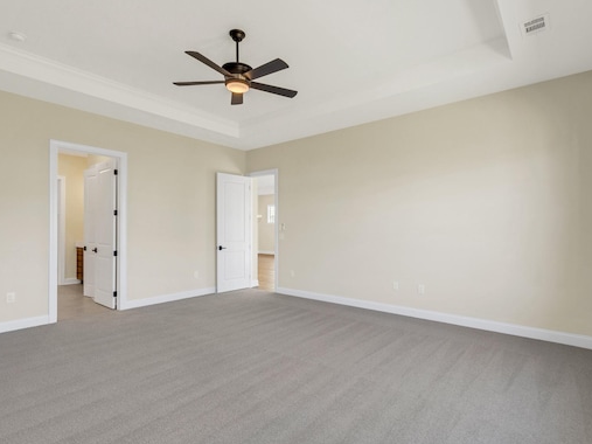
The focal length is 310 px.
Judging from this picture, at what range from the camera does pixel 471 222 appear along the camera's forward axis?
3904mm

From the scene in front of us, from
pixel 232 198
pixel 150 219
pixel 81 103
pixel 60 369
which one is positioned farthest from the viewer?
pixel 232 198

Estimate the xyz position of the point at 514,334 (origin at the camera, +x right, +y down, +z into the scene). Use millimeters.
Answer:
(2570, 1327, 3549)

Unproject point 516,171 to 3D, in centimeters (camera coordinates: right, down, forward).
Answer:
(258, -59, 358)

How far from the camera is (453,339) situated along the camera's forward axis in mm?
3457

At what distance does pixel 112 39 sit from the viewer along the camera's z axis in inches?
128

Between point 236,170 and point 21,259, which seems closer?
point 21,259

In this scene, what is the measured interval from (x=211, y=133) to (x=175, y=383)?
14.0 feet

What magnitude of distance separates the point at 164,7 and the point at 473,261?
14.0 ft

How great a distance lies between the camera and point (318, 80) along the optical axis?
4.06m

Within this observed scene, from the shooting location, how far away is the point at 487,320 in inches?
148

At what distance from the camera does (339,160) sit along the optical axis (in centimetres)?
531

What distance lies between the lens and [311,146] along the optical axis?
5721 mm

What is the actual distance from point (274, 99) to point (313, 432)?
4160 millimetres

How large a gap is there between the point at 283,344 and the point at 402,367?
1.27 metres

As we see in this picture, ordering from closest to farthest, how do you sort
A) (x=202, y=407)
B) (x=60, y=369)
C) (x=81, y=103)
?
(x=202, y=407) < (x=60, y=369) < (x=81, y=103)

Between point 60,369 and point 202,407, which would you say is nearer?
point 202,407

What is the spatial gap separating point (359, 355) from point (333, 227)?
262 cm

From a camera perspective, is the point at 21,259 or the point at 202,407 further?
the point at 21,259

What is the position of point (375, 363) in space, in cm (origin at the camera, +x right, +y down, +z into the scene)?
(75, 133, 287)

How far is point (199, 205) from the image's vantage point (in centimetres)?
597

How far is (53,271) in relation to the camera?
4265 mm

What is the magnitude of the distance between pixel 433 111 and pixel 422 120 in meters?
0.18
